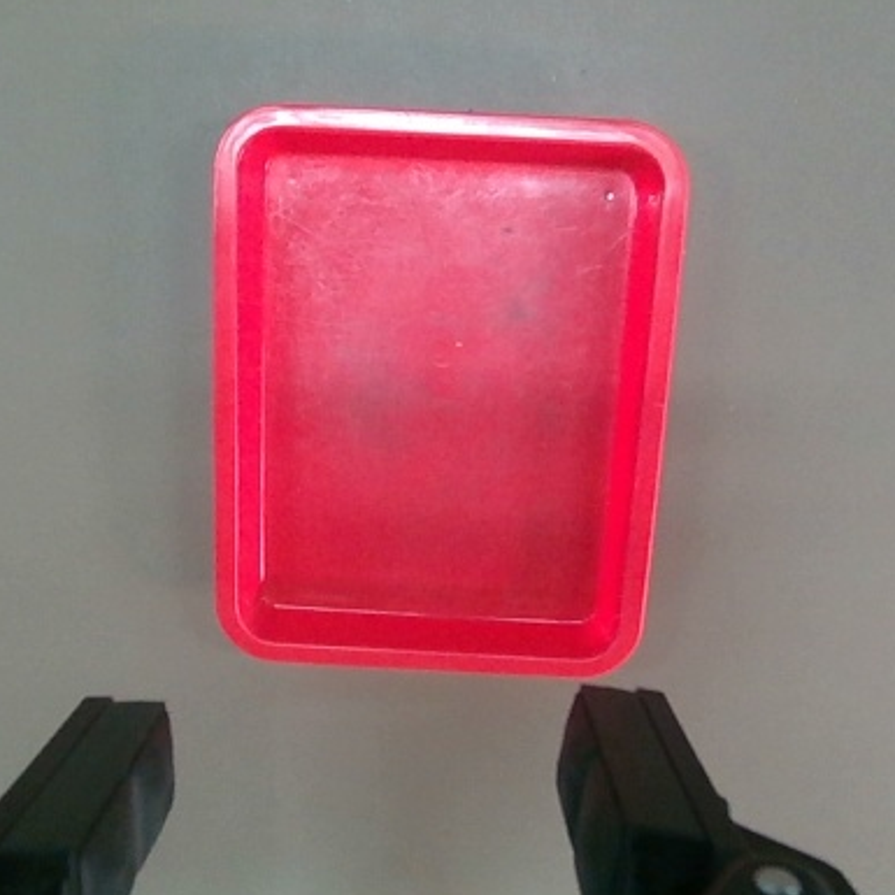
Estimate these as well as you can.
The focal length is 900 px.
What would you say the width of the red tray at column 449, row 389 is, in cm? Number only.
26.8

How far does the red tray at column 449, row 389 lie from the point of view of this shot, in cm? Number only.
55.2

